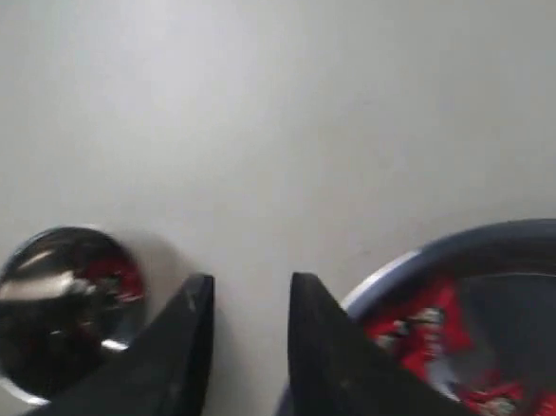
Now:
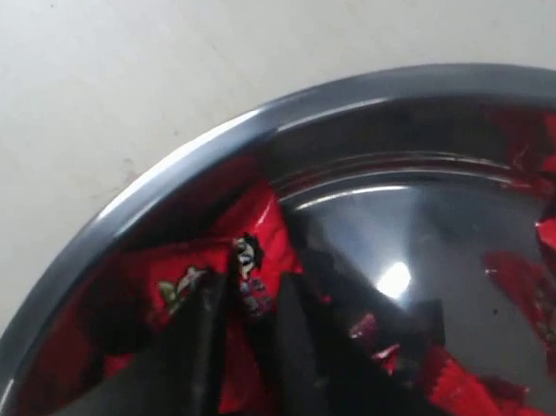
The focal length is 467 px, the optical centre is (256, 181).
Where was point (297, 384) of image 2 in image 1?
on the gripper
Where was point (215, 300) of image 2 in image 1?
on the gripper
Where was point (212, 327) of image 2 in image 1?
on the gripper
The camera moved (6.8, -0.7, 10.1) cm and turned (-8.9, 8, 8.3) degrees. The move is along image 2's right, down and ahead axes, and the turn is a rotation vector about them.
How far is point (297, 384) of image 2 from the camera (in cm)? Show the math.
Same point in image 1: it moves with the camera, so can't triangulate
Depth ≈ 8.4 cm
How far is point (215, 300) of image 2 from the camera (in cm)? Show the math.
Same point in image 1: it moves with the camera, so can't triangulate
Depth ≈ 9.8 cm
